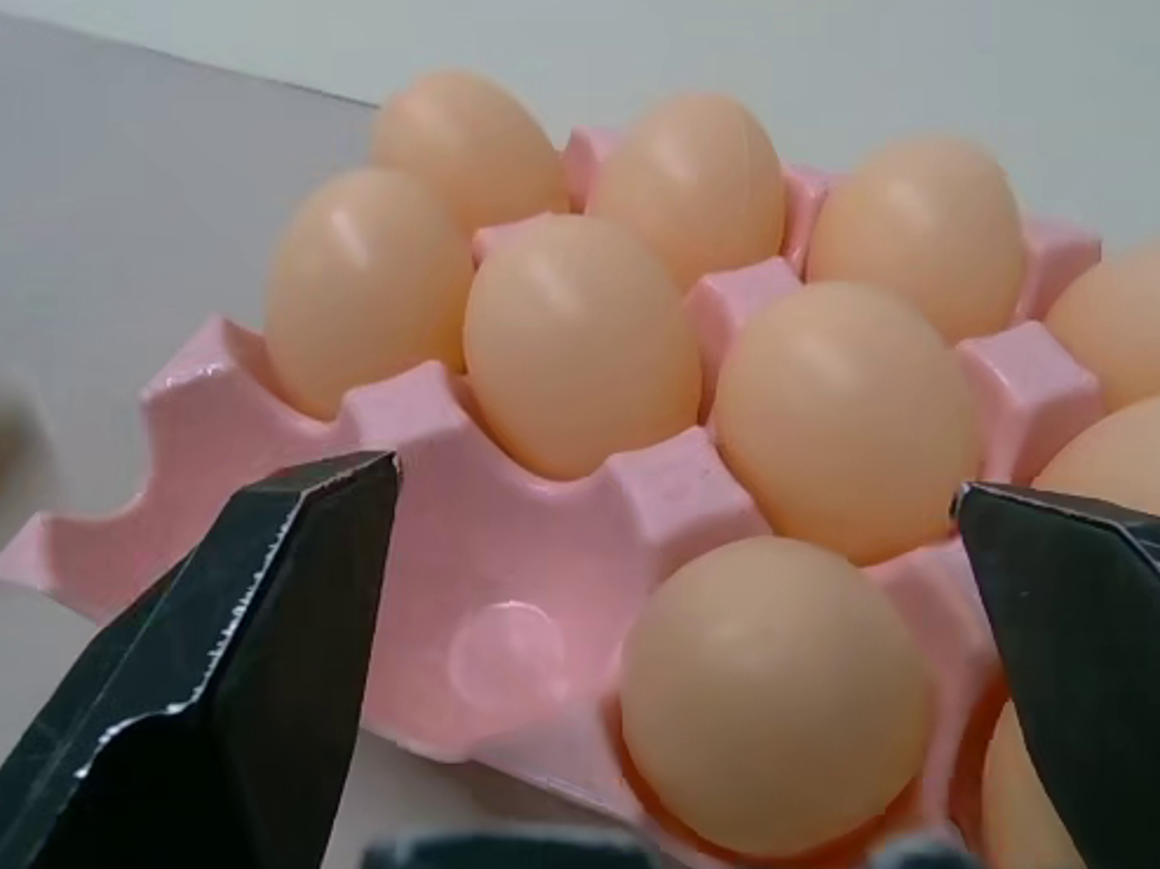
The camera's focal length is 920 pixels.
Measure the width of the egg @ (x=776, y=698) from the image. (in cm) 3.8 cm
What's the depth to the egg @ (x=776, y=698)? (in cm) 10.6 cm
